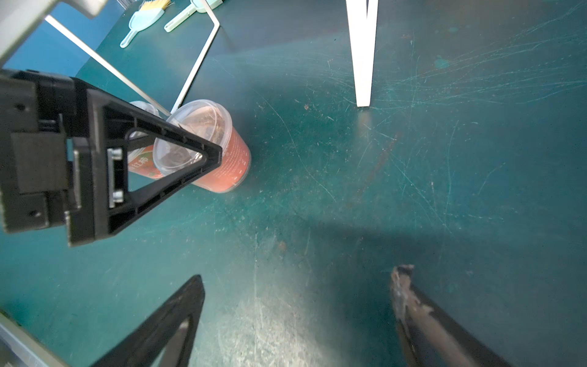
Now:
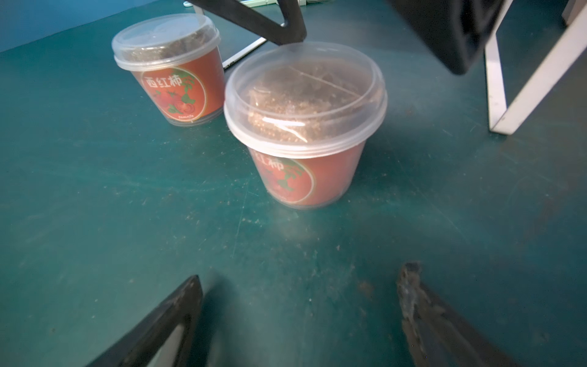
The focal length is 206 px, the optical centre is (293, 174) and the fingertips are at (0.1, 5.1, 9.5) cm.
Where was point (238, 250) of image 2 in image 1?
[217, 249]
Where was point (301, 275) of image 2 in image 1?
[250, 250]
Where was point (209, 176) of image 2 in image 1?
[191, 210]
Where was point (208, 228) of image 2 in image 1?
[199, 242]
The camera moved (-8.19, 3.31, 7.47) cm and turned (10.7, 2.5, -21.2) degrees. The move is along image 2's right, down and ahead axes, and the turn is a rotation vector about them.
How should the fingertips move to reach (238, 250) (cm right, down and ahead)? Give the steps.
In image 1: (217, 249)
Lens distortion: small
With the camera's turn undone = (217, 249) rotated by (-10.7, -2.5, 21.2) degrees = (169, 258)
Shift in x = 169 − 238 = -69 px
Pixels from centre = 169 − 293 = -124 px
Depth = (focal length × move right − pixels from centre × move ahead) / shift = (206 × (-8.19) − (-124) × 7.47) / (-69) = (-1687.14 − (-926.28)) / (-69) = -760.86 / (-69) = 11.0 cm
Right of the camera ≈ -3.0 cm
Down from the camera ≈ 3.9 cm
From the fingertips = (right, down, depth) − fingertips = (-3.0, 3.9, 11.0) − (0.1, 5.1, 9.5) = (-3.1, -1.2, 1.5) cm
Between the fingers? no
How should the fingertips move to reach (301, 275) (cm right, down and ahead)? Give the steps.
In image 1: (250, 250)
Lens distortion: small
With the camera's turn undone = (250, 250) rotated by (-10.7, -2.5, 21.2) degrees = (202, 273)
Shift in x = 202 − 301 = -99 px
Pixels from centre = 202 − 293 = -91 px
Depth = (focal length × move right − pixels from centre × move ahead) / shift = (206 × (-8.19) − (-91) × 7.47) / (-99) = (-1687.14 − (-679.77)) / (-99) = -1007.37 / (-99) = 10.2 cm
Right of the camera ≈ 0.4 cm
Down from the camera ≈ 4.7 cm
From the fingertips = (right, down, depth) − fingertips = (0.4, 4.7, 10.2) − (0.1, 5.1, 9.5) = (0.3, -0.4, 0.7) cm
Between the fingers? maybe
